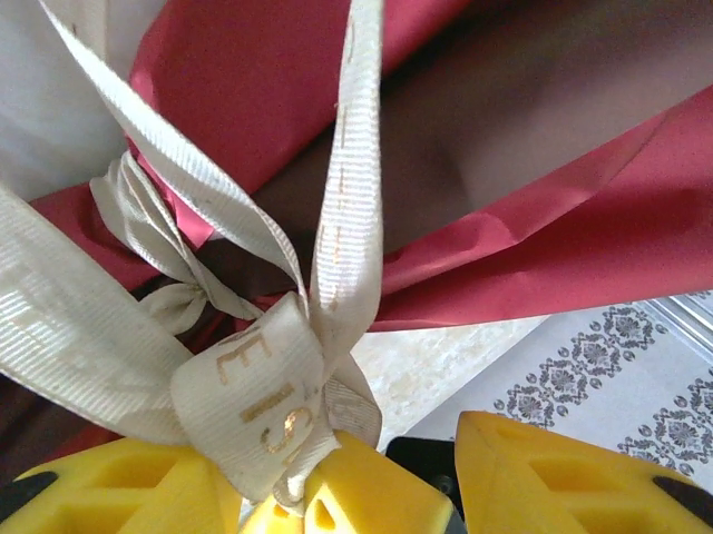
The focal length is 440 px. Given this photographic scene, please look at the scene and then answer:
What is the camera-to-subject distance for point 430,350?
1.315 ft

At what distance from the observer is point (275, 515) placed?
104mm

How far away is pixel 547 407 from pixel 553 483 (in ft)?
1.965

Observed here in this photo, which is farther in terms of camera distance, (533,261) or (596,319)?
(596,319)

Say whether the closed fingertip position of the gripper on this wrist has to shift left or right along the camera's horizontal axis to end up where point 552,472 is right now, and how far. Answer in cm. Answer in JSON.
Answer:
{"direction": "right", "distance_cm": 3.3}

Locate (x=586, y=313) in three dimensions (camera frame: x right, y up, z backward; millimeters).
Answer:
(348, -62, -639)

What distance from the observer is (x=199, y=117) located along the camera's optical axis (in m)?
0.086

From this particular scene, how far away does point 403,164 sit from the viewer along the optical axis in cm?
8.5

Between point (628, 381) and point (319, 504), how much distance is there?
2.063 feet

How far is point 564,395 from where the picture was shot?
0.601 metres

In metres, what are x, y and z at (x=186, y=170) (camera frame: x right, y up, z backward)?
(-0.026, 0.016, -0.071)

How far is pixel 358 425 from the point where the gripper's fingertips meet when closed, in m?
0.026

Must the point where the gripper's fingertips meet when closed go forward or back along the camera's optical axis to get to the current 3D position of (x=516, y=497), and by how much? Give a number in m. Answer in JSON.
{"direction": "back", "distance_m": 0.031}

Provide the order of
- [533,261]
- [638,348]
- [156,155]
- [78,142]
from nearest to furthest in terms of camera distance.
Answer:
[156,155], [78,142], [533,261], [638,348]

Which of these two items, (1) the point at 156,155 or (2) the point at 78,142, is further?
(2) the point at 78,142

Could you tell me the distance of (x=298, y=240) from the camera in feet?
0.283

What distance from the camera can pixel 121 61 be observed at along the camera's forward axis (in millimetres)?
99

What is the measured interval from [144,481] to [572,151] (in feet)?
0.303

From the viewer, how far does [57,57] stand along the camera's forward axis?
3.65 inches

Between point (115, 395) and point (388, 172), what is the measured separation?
6.2 cm

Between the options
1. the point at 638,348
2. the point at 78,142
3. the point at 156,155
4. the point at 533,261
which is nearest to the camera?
the point at 156,155

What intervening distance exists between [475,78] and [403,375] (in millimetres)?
351

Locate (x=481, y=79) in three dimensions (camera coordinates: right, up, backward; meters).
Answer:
(0.024, 0.034, -0.078)

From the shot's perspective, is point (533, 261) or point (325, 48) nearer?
point (325, 48)

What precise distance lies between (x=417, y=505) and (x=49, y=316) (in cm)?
8.8

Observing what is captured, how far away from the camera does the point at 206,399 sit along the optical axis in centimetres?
7.0

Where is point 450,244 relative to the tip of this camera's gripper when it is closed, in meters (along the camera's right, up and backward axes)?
(0.023, 0.040, -0.009)
